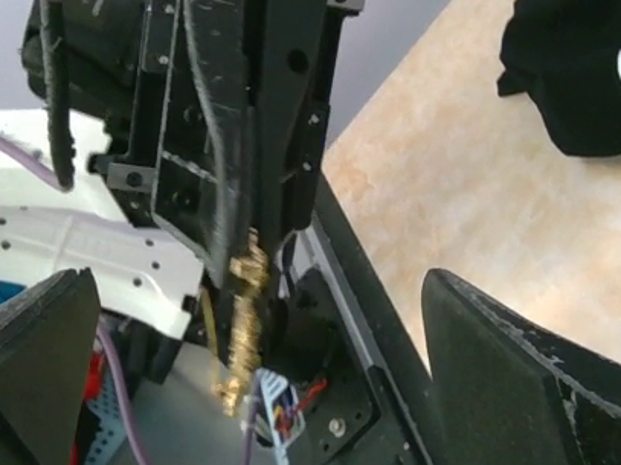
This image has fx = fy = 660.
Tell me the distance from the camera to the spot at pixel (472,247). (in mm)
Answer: 532
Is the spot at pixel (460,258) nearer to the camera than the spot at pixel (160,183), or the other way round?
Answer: spot at pixel (160,183)
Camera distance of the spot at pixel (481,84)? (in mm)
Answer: 611
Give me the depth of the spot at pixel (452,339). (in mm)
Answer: 125
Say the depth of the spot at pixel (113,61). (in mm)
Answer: 296
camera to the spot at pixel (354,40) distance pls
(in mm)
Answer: 782
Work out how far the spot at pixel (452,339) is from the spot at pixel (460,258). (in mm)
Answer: 421
